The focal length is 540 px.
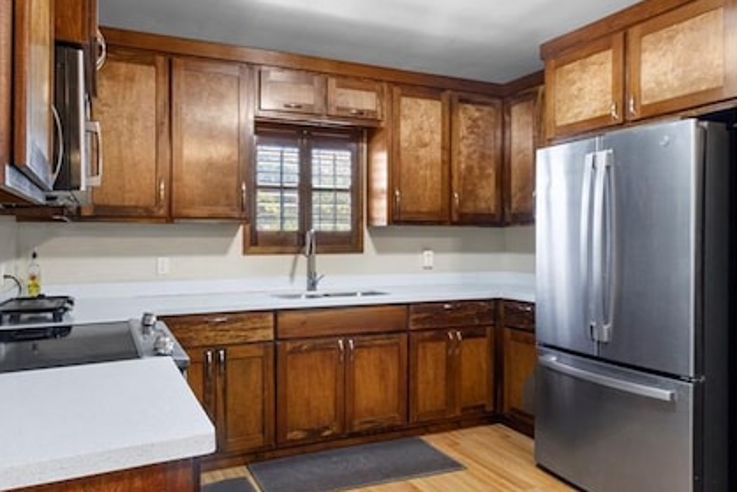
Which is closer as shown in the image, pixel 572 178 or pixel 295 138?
pixel 572 178

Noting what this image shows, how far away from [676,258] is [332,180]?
2094 millimetres

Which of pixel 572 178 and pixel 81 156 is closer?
pixel 81 156

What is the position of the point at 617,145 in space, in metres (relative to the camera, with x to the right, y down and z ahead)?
(1.08, -0.44, 2.52)

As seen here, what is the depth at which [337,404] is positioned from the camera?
121 inches

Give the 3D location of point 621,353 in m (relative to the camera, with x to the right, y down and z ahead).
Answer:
(1.10, 0.48, 2.51)

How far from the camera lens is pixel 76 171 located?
1.30 m

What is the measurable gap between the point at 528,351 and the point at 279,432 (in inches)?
61.4

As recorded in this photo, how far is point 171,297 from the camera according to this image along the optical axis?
3.06m

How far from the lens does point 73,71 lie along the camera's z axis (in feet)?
4.14

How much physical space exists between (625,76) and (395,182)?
1.39 metres

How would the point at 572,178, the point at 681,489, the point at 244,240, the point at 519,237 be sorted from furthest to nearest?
the point at 519,237, the point at 244,240, the point at 572,178, the point at 681,489

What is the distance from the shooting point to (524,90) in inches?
148

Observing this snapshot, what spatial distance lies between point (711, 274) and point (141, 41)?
113 inches

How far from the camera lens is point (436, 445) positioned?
3.23m

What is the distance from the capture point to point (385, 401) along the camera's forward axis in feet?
10.6

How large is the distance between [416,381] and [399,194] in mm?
1189

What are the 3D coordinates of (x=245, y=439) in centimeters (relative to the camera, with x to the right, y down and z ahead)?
(-67, 104, 282)

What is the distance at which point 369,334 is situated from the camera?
3.18m

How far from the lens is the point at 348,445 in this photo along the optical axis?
314cm

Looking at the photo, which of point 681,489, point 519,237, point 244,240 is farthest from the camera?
point 519,237

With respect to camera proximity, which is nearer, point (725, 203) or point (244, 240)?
point (725, 203)

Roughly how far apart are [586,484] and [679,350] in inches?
32.6
